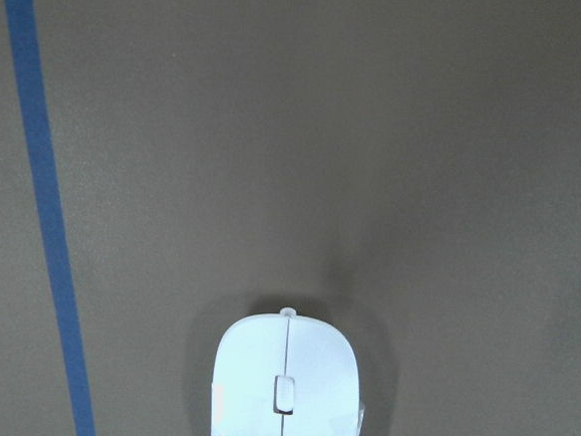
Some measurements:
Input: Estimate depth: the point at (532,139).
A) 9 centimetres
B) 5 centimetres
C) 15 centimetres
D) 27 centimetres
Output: C) 15 centimetres
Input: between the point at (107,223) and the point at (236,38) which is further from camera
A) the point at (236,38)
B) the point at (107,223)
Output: B) the point at (107,223)
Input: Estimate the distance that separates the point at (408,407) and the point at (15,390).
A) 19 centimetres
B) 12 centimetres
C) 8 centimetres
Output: A) 19 centimetres
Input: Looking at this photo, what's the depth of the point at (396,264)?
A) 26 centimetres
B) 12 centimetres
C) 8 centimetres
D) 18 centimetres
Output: D) 18 centimetres
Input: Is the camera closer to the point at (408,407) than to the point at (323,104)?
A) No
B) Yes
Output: A) No
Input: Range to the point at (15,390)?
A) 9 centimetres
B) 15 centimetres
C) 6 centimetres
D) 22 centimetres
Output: D) 22 centimetres
